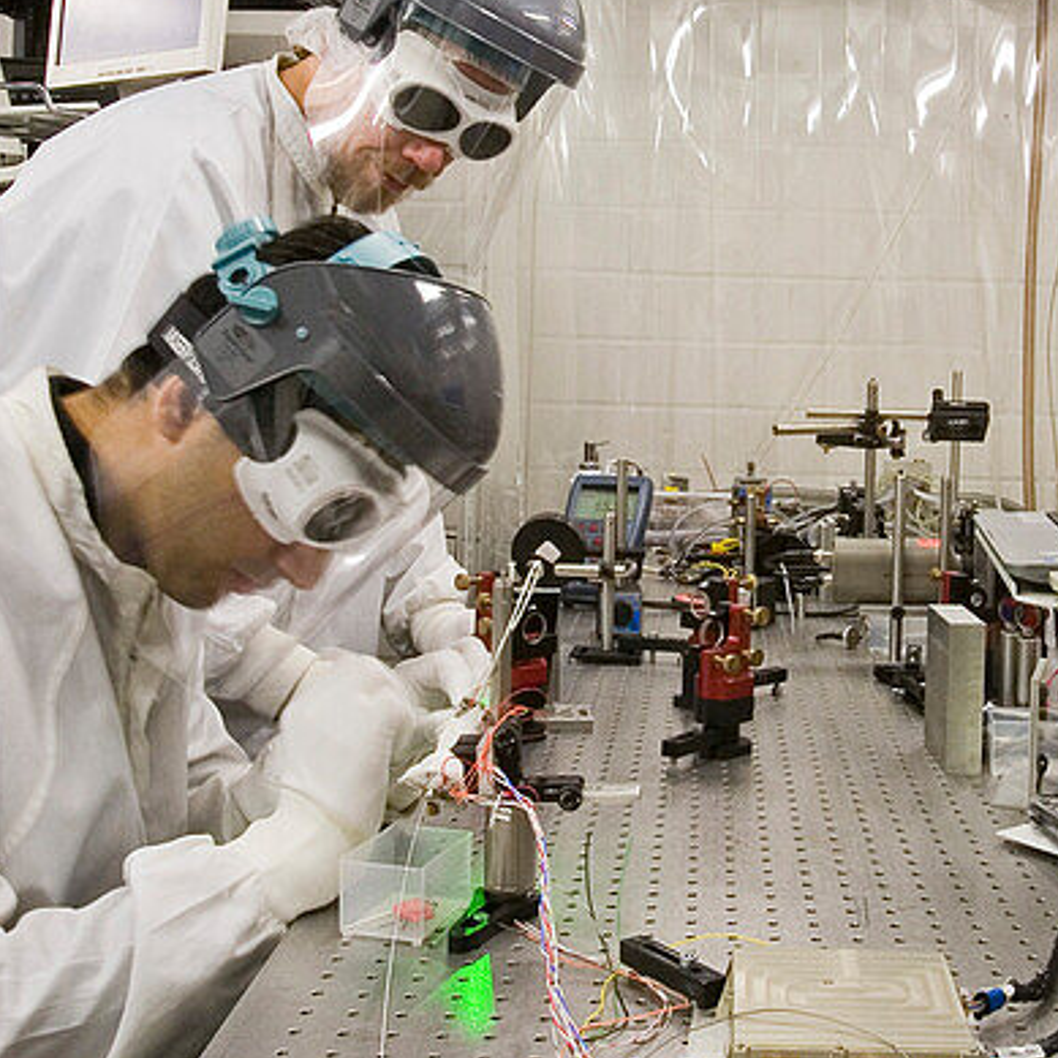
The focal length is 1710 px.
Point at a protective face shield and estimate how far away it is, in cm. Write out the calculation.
Pixel: (341, 382)
Edge pixels: (180, 297), (488, 461)
Size in the image = sqrt((488 - 180)^2 + (461 - 297)^2) = 349 px
Physical size: about 22.2 cm
Distance = focal length * physical size / size in the image = 1710 * 22.2 / 349 = 108.8 cm
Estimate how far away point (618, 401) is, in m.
3.607
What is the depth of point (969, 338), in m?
3.604
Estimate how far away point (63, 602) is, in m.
1.133
